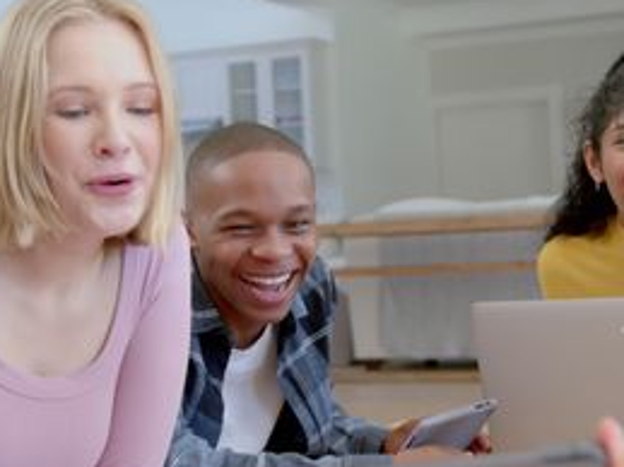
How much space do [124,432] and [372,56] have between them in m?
8.68

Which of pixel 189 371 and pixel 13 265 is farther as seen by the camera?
pixel 189 371

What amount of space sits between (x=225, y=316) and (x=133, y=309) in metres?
0.52

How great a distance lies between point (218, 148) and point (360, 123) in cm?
795

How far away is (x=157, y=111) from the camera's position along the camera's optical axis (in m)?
1.49

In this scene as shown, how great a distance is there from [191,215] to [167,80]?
0.57 meters

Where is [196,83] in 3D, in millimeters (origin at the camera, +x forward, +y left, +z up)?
(9947, 916, 1195)

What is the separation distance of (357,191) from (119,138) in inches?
333

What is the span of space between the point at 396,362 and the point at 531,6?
4.22m

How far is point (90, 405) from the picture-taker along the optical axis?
1.37 metres

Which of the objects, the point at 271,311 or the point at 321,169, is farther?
the point at 321,169

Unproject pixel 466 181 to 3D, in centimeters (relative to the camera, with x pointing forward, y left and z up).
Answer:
(1047, -130, 44)

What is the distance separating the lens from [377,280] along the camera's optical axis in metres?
6.46

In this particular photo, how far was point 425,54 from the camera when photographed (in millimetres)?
10434

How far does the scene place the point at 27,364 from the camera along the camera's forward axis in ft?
4.54

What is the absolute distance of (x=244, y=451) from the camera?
1.86m

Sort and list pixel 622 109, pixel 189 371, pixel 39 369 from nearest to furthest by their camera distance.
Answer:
pixel 39 369 → pixel 189 371 → pixel 622 109

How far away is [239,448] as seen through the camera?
6.17 ft

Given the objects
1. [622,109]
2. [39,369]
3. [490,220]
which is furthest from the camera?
[490,220]

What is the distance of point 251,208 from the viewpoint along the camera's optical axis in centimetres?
193

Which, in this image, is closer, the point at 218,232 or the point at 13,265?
the point at 13,265

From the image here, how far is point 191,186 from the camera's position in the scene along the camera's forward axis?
6.70 feet

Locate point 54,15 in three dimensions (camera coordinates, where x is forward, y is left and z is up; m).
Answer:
(1.44, 0.29, 0.25)
